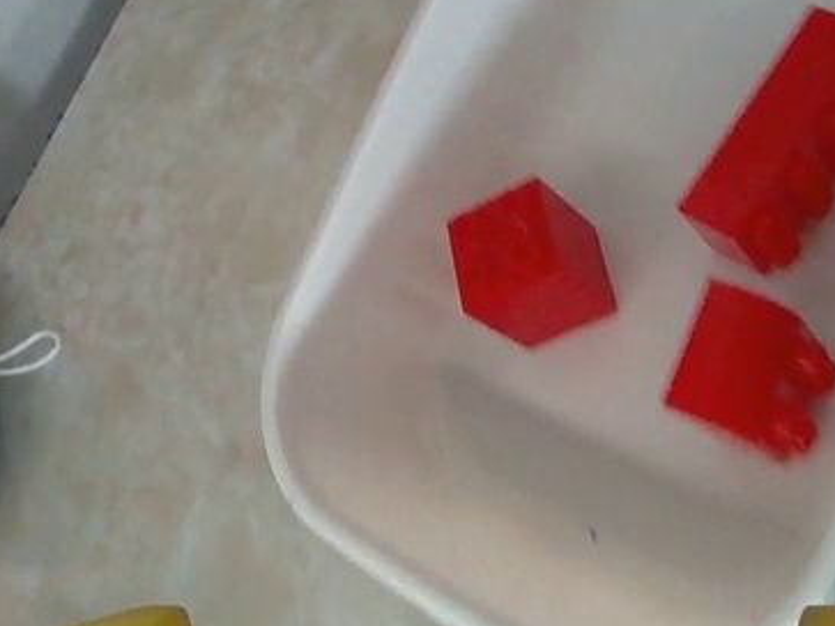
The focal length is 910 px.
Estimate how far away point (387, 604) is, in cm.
28.5
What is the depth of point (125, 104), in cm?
46.2
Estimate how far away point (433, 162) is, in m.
0.277
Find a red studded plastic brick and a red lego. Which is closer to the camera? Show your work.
Red studded plastic brick: at (753, 376), depth ~ 20.0 cm
Red lego: at (799, 139), depth ~ 22.4 cm
Comparison: 20.0 < 22.4
Answer: red studded plastic brick
